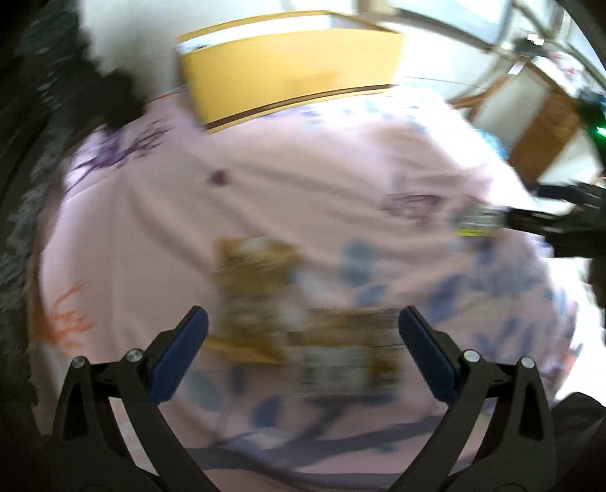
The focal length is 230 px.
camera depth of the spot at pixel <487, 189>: 0.251 m.
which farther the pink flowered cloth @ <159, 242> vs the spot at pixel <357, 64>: The spot at pixel <357, 64>.
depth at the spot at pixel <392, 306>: 0.181 m.
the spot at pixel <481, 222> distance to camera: 0.221 m.
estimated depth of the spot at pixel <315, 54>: 0.236 m.
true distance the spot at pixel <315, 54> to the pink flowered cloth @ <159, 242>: 0.299 m.
